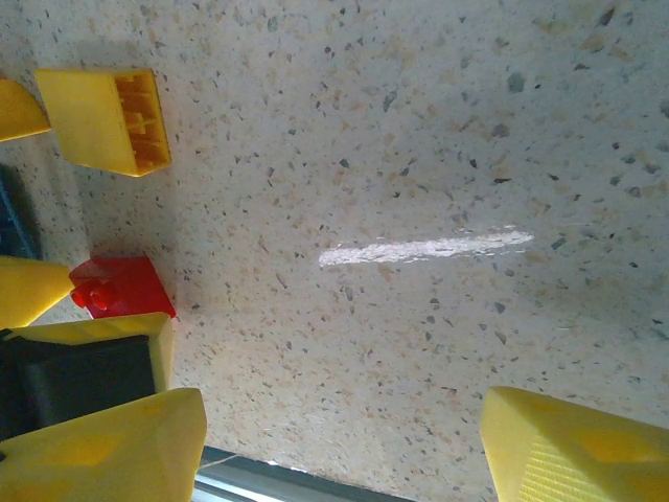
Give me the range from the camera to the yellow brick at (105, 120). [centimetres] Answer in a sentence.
The yellow brick at (105, 120) appears at a camera distance of 12.7 centimeters.

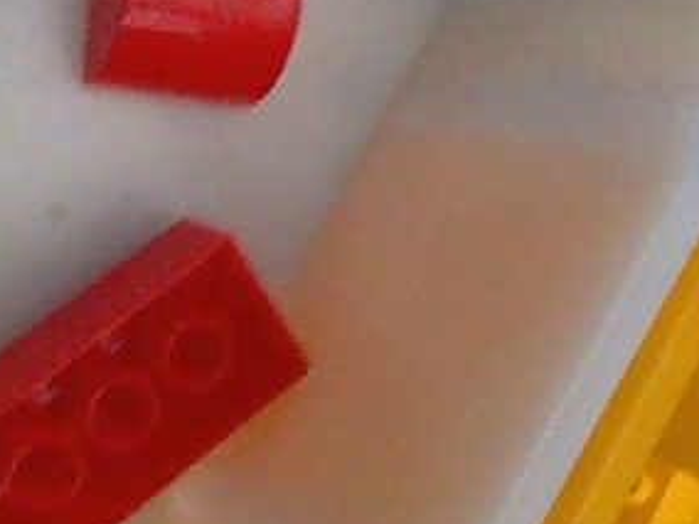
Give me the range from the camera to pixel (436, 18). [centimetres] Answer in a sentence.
Pixel (436, 18) appears at a camera distance of 20.0 centimeters.

